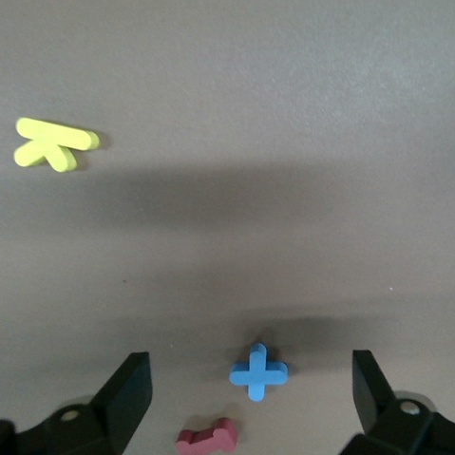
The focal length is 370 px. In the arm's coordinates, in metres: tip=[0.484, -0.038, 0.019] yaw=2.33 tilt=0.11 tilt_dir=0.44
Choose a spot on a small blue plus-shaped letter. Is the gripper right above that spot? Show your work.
Small blue plus-shaped letter: at (259, 372)
Going straight down, the gripper lands at: (255, 332)
Error right in the image ≈ 0.002 m
Error up in the image ≈ -0.020 m
Image right, in the arm's axes = (cos(yaw), sin(yaw)) = (cos(2.33), sin(2.33)) = (-0.688, 0.725)
Image up, in the arm's axes = (-sin(yaw), cos(yaw)) = (-0.725, -0.688)
Move = error right × image right + error up × image up = 0.002 × (-0.688, 0.725) + (-0.020) × (-0.725, -0.688) = (0.013, 0.015) m
Goal = tip + move = (0.484, -0.038) + (0.013, 0.015) = (0.497, -0.023) m
Length of the move = √(0.013² + 0.015²) = 0.01985 m
Lined up (within 0.02 m)? 0.01985 < 0.02, so yes
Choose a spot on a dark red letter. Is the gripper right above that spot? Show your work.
Dark red letter: at (208, 437)
Going straight down, the gripper lands at: (255, 332)
Error right in the image ≈ -0.027 m
Error up in the image ≈ -0.062 m
Image right, in the arm's axes = (cos(yaw), sin(yaw)) = (cos(2.33), sin(2.33)) = (-0.688, 0.725)
Image up, in the arm's axes = (-sin(yaw), cos(yaw)) = (-0.725, -0.688)
Move = error right × image right + error up × image up = -0.027 × (-0.688, 0.725) + (-0.062) × (-0.725, -0.688) = (0.064, 0.023) m
Goal = tip + move = (0.484, -0.038) + (0.064, 0.023) = (0.548, -0.015) m
Length of the move = √(0.064² + 0.023²) = 0.068 m
Lined up (within 0.02 m)? 0.068 ≥ 0.02, so no
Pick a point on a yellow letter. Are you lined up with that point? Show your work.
Yellow letter: at (51, 147)
Going straight down, the gripper lands at: (255, 332)
Error right in the image ≈ -0.089 m
Error up in the image ≈ 0.095 m
Image right, in the arm's axes = (cos(yaw), sin(yaw)) = (cos(2.33), sin(2.33)) = (-0.688, 0.725)
Image up, in the arm's axes = (-sin(yaw), cos(yaw)) = (-0.725, -0.688)
Move = error right × image right + error up × image up = -0.089 × (-0.688, 0.725) + 0.095 × (-0.725, -0.688) = (-0.008, -0.130) m
Goal = tip + move = (0.484, -0.038) + (-0.008, -0.130) = (0.476, -0.168) m
Length of the move = √((-0.008)² + (-0.130)²) = 0.130 m
Lined up (within 0.02 m)? 0.130 ≥ 0.02, so no
